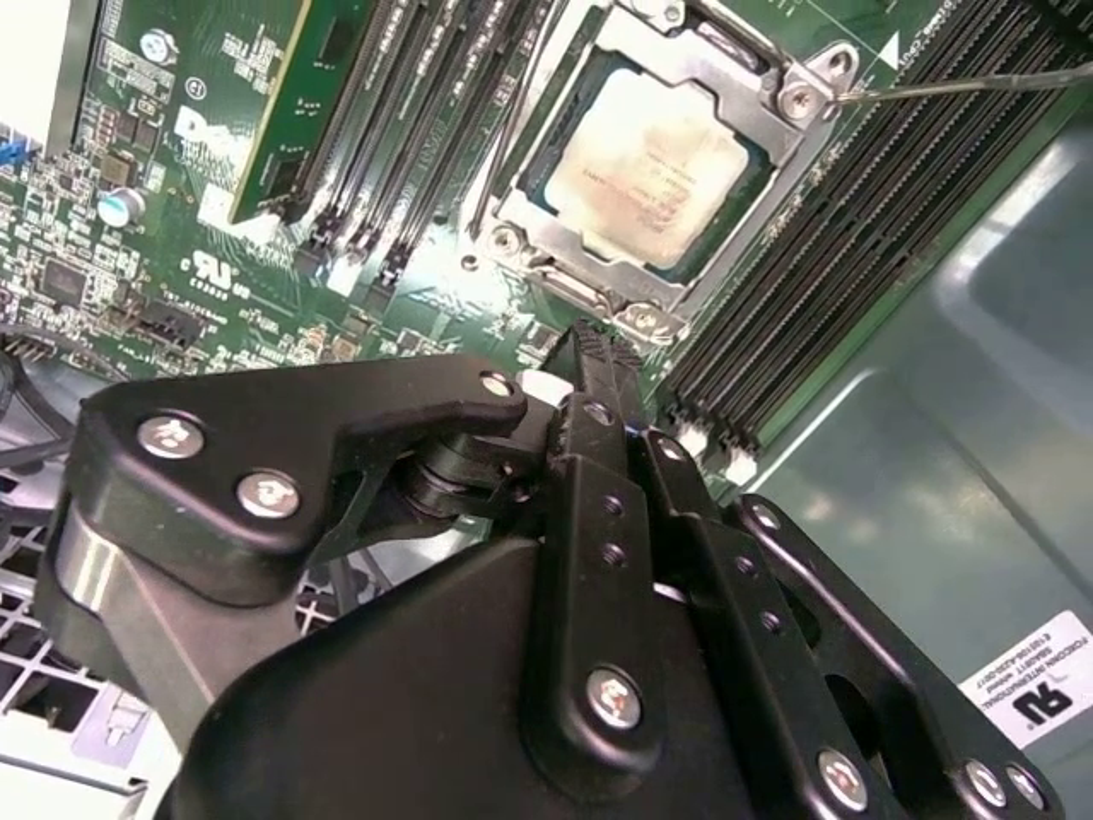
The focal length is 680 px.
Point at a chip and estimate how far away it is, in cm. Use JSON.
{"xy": [651, 163], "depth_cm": 17.5}
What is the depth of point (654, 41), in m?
0.160
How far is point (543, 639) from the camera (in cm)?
6.9
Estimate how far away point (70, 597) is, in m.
0.071
